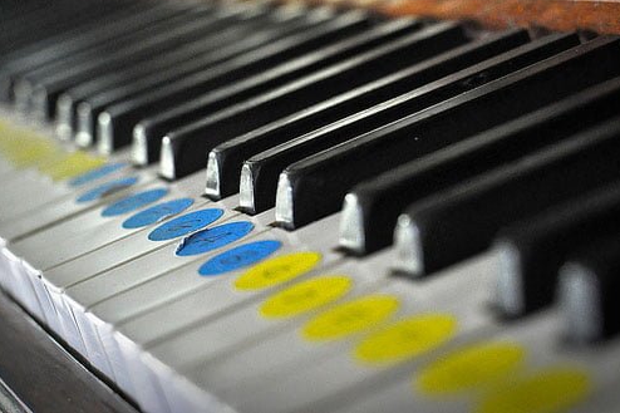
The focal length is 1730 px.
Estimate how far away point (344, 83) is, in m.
0.462
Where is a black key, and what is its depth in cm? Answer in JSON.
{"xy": [442, 128], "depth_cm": 37.7}
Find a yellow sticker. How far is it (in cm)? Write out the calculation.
Pixel: (471, 368)
Edges: (417, 383), (523, 352)
Span in pixels = √((523 - 417)² + (383 - 352)²) = 110 px
Real span ≈ 1.8 cm
Distance = focal length · real span / span in pixels = 1730 · 1.8 / 110 = 28.3 cm
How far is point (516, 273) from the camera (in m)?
0.294
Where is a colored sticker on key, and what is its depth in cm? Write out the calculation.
Pixel: (406, 339)
Edges: (355, 355), (456, 323)
Span in pixels = √((456 - 355)² + (355 - 323)²) = 106 px
Real span ≈ 1.8 cm
Distance = focal length · real span / span in pixels = 1730 · 1.8 / 106 = 29.4 cm
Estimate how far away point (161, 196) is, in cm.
42.2
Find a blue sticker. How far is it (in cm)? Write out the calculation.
Pixel: (239, 257)
Edges: (198, 271), (280, 242)
Span in pixels = √((280 - 198)² + (271 - 242)²) = 87 px
Real span ≈ 1.8 cm
Distance = focal length · real span / span in pixels = 1730 · 1.8 / 87 = 35.8 cm
